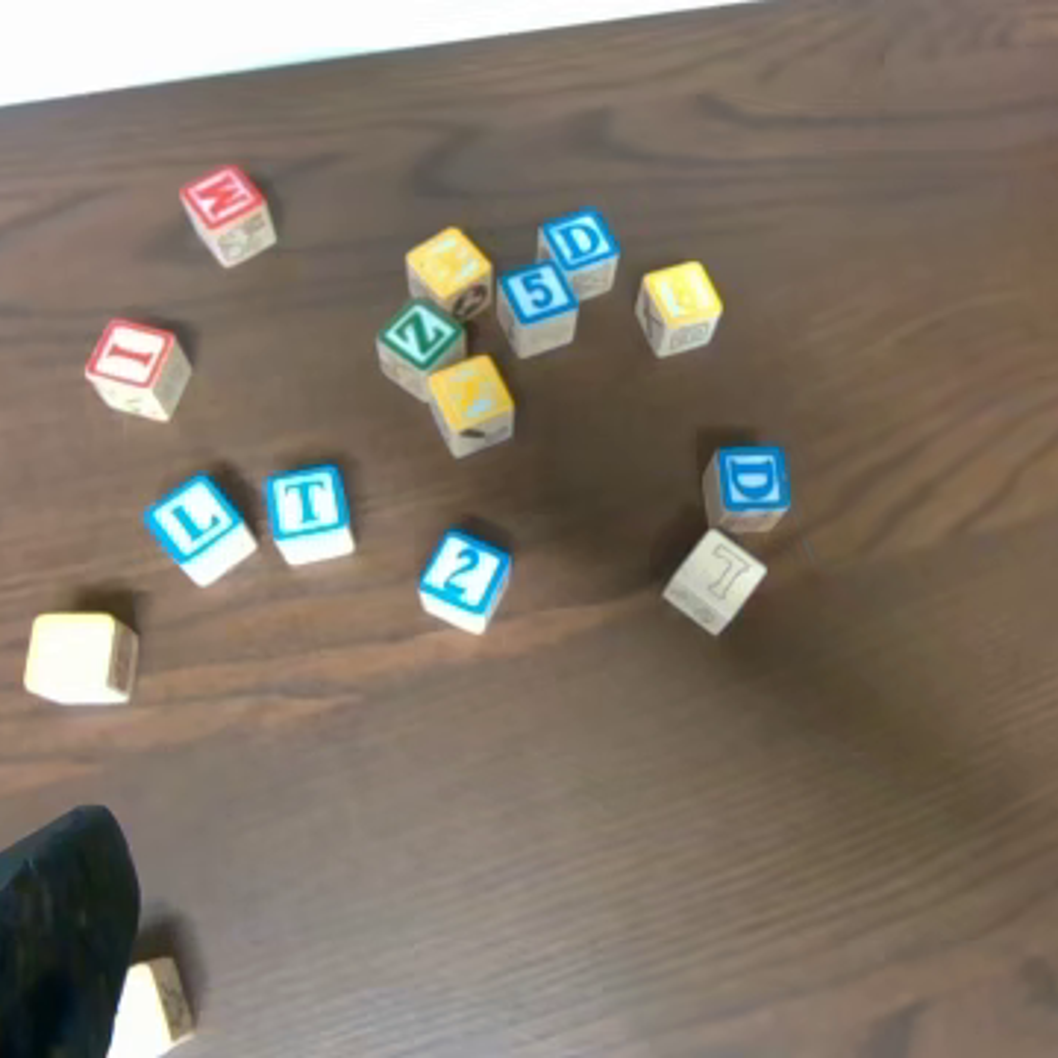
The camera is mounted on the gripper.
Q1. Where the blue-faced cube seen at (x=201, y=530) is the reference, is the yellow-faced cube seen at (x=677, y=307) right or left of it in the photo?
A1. Right.

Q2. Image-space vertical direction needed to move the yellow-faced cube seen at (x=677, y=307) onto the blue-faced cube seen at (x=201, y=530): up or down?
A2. Down.

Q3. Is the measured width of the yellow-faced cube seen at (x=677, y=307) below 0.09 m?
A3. Yes.

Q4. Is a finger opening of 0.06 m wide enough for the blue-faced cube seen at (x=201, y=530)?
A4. Yes.

